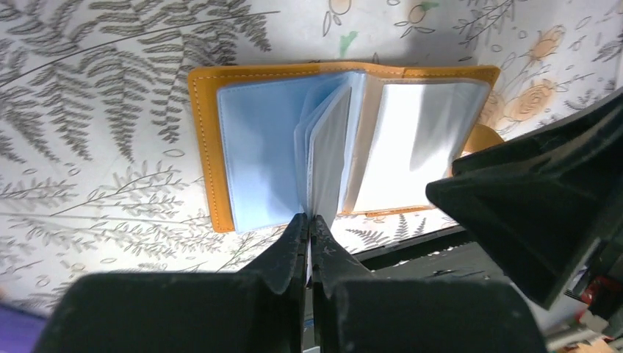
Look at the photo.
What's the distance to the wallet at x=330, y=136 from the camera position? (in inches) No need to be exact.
Approximately 6 inches
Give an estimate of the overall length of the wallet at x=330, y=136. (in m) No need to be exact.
Approximately 0.17 metres
